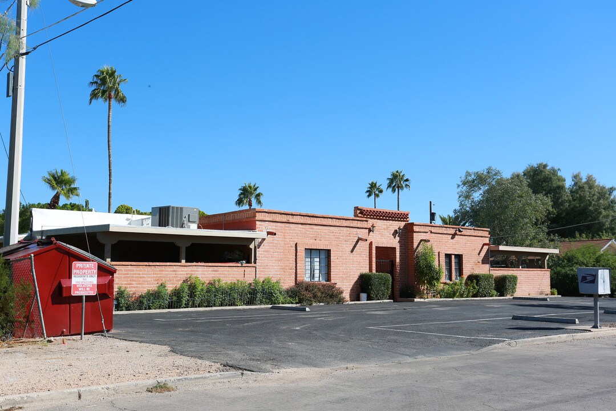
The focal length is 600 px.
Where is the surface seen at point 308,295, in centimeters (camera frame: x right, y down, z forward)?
(4, 415, 2755)

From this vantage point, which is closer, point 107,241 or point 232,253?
point 107,241

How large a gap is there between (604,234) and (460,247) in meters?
31.3

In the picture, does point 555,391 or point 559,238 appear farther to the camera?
point 559,238

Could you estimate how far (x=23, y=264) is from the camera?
42.3 ft

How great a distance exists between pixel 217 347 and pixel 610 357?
7654mm

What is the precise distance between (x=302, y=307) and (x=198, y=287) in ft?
14.0

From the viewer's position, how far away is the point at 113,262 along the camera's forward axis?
22.3 metres

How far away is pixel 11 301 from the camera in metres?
12.2

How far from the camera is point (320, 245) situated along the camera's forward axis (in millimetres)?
29500

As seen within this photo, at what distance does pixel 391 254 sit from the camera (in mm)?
33188

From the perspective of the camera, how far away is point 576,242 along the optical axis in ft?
177

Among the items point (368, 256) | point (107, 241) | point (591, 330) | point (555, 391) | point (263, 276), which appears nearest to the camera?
point (555, 391)

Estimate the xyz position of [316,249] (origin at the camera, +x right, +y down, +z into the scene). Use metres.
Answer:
(0.44, 2.15, 29.47)

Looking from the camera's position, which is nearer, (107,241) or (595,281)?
(595,281)

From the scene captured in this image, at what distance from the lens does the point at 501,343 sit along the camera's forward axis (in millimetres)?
12984

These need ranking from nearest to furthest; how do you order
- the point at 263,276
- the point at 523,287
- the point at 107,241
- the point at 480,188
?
the point at 107,241
the point at 263,276
the point at 523,287
the point at 480,188

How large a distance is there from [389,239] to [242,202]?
33.4 m

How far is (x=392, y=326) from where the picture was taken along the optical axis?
16.9 meters

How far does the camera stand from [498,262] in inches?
1812

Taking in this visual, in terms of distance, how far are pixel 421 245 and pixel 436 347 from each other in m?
21.1

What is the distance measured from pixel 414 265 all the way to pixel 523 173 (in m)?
40.9

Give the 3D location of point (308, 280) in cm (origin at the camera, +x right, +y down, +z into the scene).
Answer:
(1, 365, 2905)
